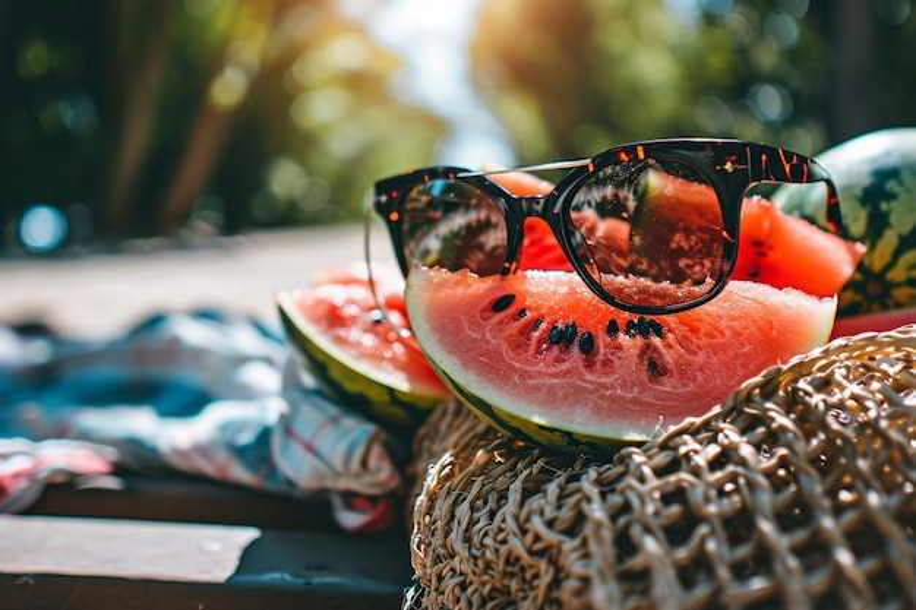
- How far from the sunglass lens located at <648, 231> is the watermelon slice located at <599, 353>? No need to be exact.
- 0.05 meters
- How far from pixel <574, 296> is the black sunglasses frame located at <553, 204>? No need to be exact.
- 0.04 meters
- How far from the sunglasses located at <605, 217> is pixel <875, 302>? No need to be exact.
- 0.14 meters
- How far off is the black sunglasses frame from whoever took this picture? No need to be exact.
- 0.45 meters
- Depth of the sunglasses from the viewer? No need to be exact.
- 0.44 meters
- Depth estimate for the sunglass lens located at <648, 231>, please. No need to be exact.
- 0.44 meters
